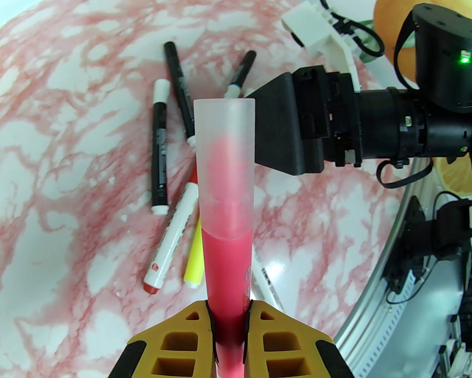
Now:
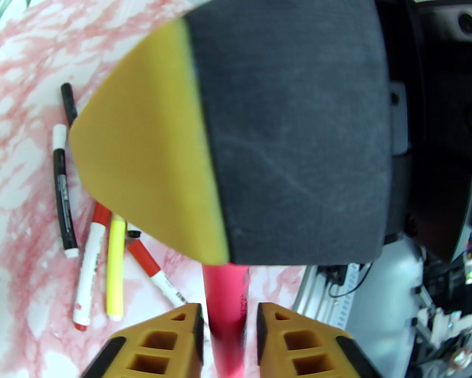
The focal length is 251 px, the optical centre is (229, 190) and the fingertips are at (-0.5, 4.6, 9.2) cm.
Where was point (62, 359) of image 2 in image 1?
[115, 320]
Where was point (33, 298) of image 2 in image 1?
[101, 251]
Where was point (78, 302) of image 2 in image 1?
[155, 262]
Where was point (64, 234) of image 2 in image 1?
[155, 189]
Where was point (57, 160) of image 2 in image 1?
[157, 113]
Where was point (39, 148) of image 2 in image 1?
[136, 99]
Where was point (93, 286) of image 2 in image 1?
[177, 248]
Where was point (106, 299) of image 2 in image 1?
[186, 264]
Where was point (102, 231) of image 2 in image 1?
[198, 193]
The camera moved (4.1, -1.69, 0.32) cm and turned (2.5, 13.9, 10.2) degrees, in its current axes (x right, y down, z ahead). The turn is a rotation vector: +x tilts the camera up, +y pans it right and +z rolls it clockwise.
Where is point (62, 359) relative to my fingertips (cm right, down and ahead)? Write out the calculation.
Match in image 1: (115, 320)
Lens distortion: too large to triangulate
Depth by eye ≈ 14.7 cm
Right of the camera ≈ -16.0 cm
Down from the camera ≈ 16.2 cm
Offset = (right, down, depth) - fingertips = (-16.0, 16.2, 14.7) - (-0.5, 4.6, 9.2) = (-15.5, 11.6, 5.5) cm
Would the fingertips close on that exact spot? no
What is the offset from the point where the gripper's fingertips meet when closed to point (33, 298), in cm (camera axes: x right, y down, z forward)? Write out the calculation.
Match in image 1: (101, 251)
Lens distortion: small
Without the rotation = (101, 251) rotated by (-2.5, -13.9, -10.2) degrees = (27, 306)
Disparity in y = 306 - 298 = 8 px, too small to triangulate
Depth by eye ≈ 15.8 cm
Right of the camera ≈ -18.6 cm
Down from the camera ≈ 10.3 cm
Offset = (right, down, depth) - fingertips = (-18.6, 10.3, 15.8) - (-0.5, 4.6, 9.2) = (-18.1, 5.7, 6.6) cm
Would the fingertips close on that exact spot? no
